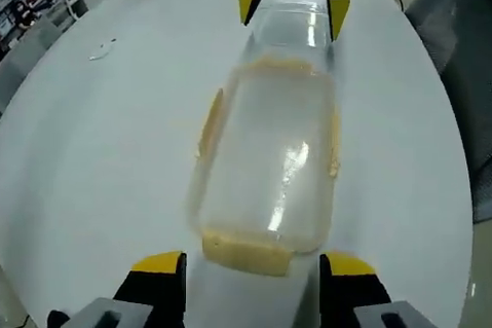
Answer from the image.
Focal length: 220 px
> Quick one: is the container @ 261,190 under 16 cm wide? Return a boolean.
true
